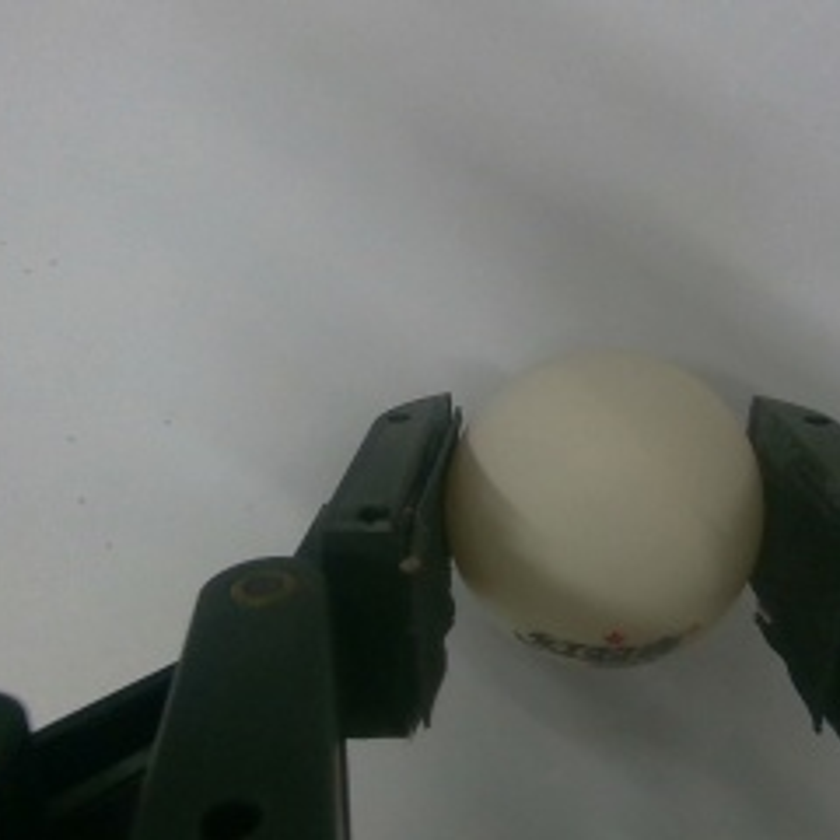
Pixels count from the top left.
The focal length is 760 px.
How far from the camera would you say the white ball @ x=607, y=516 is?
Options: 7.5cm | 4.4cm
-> 7.5cm
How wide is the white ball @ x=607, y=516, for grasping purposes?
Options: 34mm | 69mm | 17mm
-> 34mm
